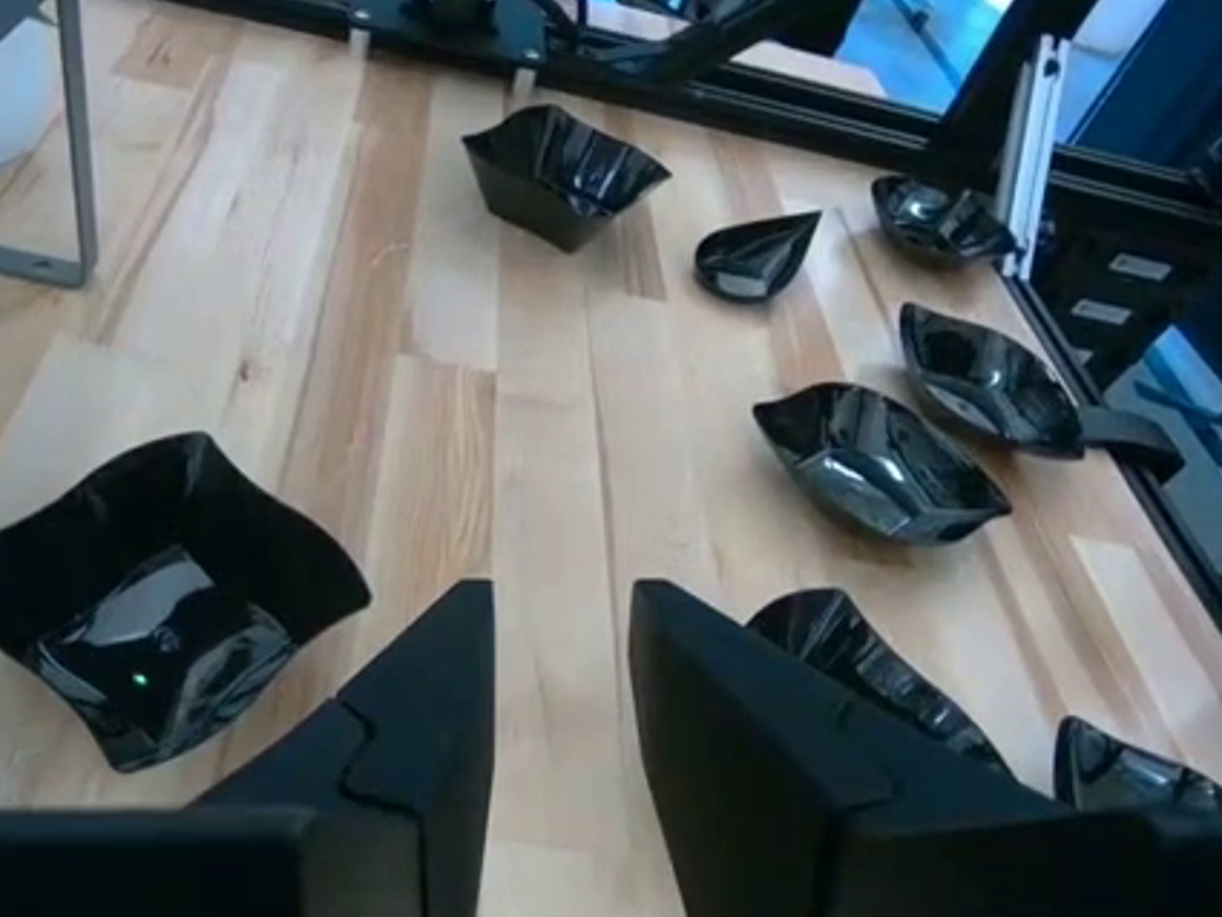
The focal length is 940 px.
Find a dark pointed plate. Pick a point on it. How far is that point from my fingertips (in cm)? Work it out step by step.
Where the fingertips would meet: at (569, 628), depth: about 11.0 cm
Dark pointed plate: at (875, 467), depth: about 37.6 cm
Forward = object depth - fingertip depth = 37.6 - 11.0 = 26.6 cm
Right of the fingertips: about 14.9 cm
Down from the fingertips: about -1.9 cm
Straight-line distance = sqrt(forward^2 + right^2 + down^2) = sqrt(26.6^2 + 14.9^2 + (-1.9)^2) = 30.5 cm
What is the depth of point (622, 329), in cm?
43.8
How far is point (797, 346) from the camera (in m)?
0.462
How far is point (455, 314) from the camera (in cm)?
41.9
